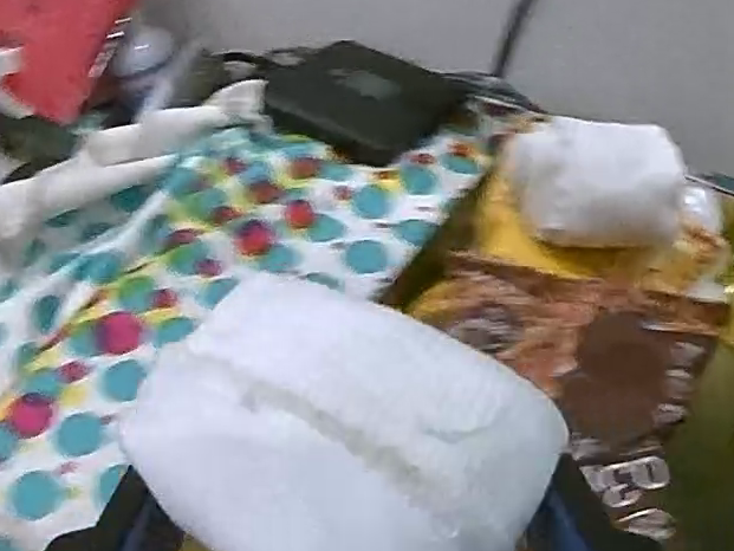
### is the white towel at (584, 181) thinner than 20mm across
no

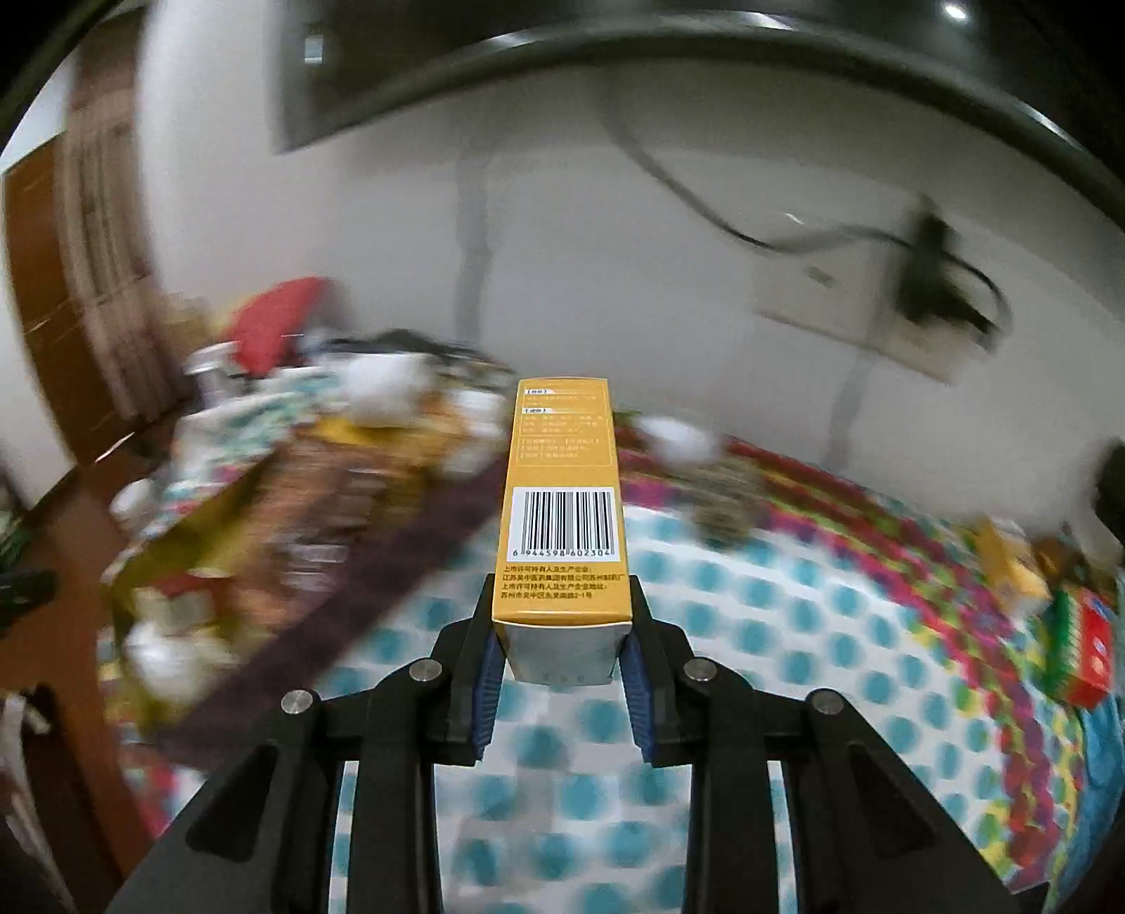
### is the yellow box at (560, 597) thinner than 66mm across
yes

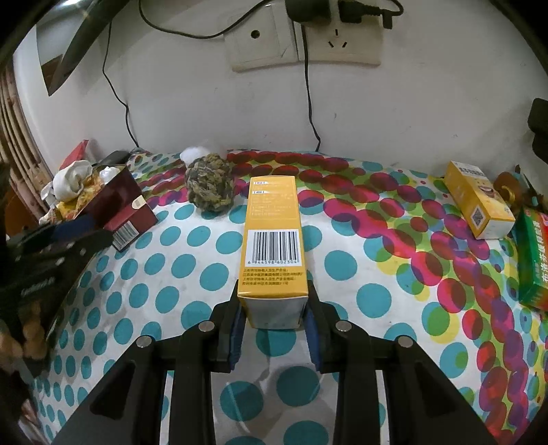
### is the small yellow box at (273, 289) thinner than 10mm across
no

